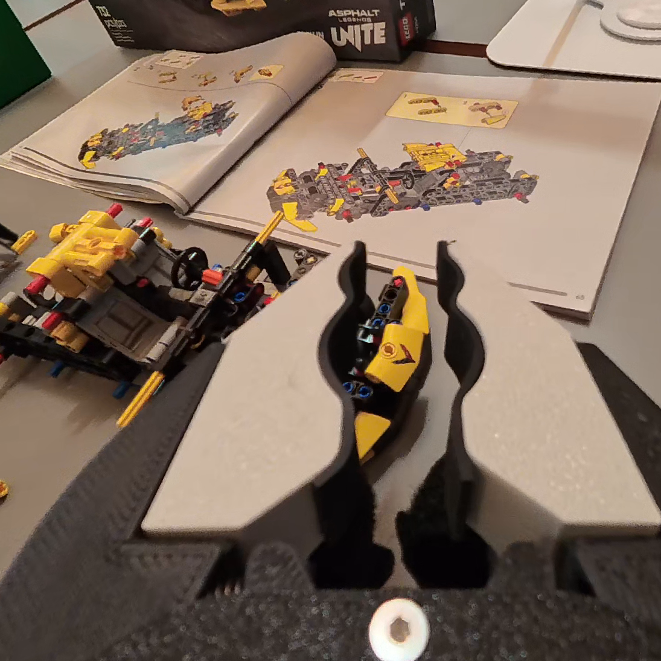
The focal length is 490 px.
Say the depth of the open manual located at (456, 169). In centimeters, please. 28.4 cm.
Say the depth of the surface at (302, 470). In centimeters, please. 7.4 cm.
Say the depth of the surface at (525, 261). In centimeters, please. 22.8 cm.
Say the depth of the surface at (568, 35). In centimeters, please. 33.2 cm.
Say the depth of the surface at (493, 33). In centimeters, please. 37.3 cm.
